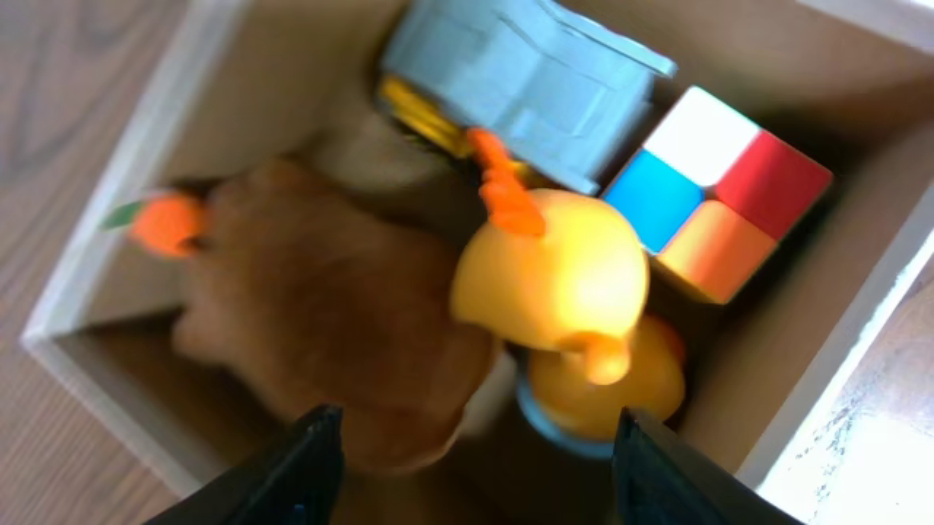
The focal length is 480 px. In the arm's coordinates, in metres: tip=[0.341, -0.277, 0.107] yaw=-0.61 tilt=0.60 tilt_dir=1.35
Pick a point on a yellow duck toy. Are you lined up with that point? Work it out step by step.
Yellow duck toy: pixel (549, 289)
Spot straight below the gripper: (521, 376)
Gap right in the picture ~ 0.014 m
Gap up in the picture ~ 0.029 m
Picture right, in the arm's axes = (cos(yaw), sin(yaw)) = (cos(-0.61), sin(-0.61)) = (0.820, -0.573)
Picture up, in the arm's axes = (-sin(yaw), cos(yaw)) = (0.573, 0.820)
Move = gap right * picture right + gap up * picture up = 0.014 * (0.820, -0.573) + 0.029 * (0.573, 0.820) = (0.028, 0.016) m
Goal = tip + move = (0.341, -0.277) + (0.028, 0.016) = (0.369, -0.261) m
Length of the move = sqrt(0.028**2 + 0.016**2) = 0.032 m
Lined up (within 0.02 m)? 0.032 >= 0.02, so no
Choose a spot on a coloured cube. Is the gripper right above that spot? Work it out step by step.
Coloured cube: pixel (653, 196)
Spot straight below the gripper: (521, 376)
Gap right in the picture ~ 0.044 m
Gap up in the picture ~ 0.060 m
Picture right, in the arm's axes = (cos(yaw), sin(yaw)) = (cos(-0.61), sin(-0.61)) = (0.820, -0.573)
Picture up, in the arm's axes = (-sin(yaw), cos(yaw)) = (0.573, 0.820)
Move = gap right * picture right + gap up * picture up = 0.044 * (0.820, -0.573) + 0.060 * (0.573, 0.820) = (0.070, 0.024) m
Goal = tip + move = (0.341, -0.277) + (0.070, 0.024) = (0.411, -0.253) m
Length of the move = sqrt(0.070**2 + 0.024**2) = 0.074 m
Lined up (within 0.02 m)? 0.074 >= 0.02, so no
